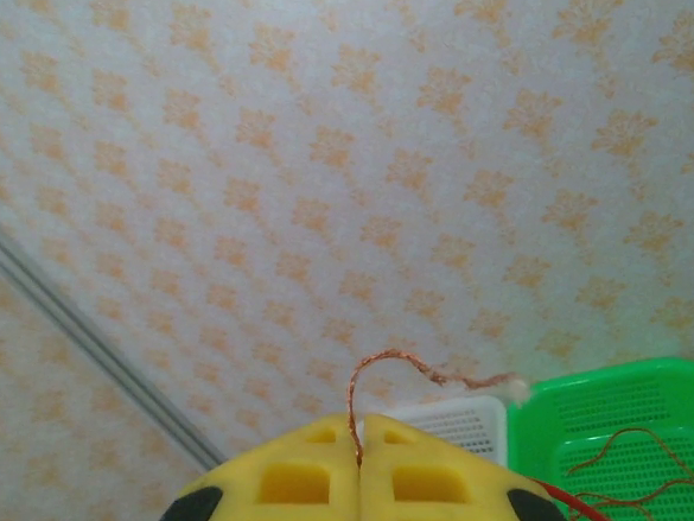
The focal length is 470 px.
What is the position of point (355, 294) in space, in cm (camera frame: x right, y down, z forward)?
(1.2, 4.8, 65.5)

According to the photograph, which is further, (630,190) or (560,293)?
(560,293)

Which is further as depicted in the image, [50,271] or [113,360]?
[113,360]

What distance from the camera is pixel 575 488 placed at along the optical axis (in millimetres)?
597

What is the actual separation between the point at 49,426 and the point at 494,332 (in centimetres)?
70.3

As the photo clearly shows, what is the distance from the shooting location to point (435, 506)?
0.196ft

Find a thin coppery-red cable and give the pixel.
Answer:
[389, 355]

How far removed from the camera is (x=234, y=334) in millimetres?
760

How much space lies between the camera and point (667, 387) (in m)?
0.575

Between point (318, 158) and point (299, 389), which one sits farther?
point (299, 389)

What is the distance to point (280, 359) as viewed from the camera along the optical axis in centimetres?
76.6

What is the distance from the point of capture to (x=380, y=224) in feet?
1.919

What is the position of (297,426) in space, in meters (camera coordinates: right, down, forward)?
(-0.091, 0.305, 0.852)

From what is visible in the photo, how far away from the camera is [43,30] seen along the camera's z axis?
0.554 metres

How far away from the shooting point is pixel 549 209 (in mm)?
519

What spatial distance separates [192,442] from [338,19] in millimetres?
810

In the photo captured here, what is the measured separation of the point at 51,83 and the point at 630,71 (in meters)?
0.660

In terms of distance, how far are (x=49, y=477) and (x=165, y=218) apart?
44.5 centimetres
